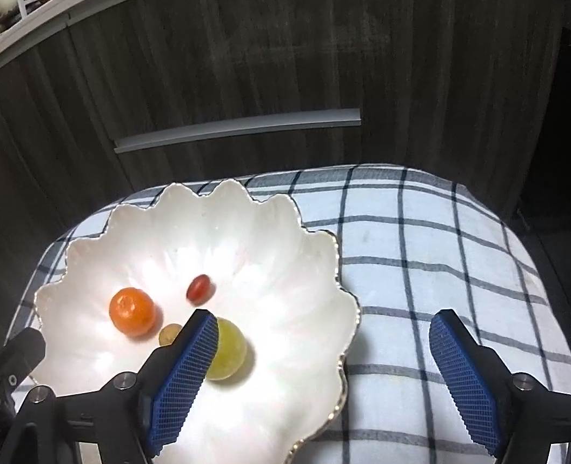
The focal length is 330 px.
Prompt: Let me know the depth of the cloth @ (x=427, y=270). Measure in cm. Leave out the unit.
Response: 28

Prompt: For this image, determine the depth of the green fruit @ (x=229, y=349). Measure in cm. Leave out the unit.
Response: 22

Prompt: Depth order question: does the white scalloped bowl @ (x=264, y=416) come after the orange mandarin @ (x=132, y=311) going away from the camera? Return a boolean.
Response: false

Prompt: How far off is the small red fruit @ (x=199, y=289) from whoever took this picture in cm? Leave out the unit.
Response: 29

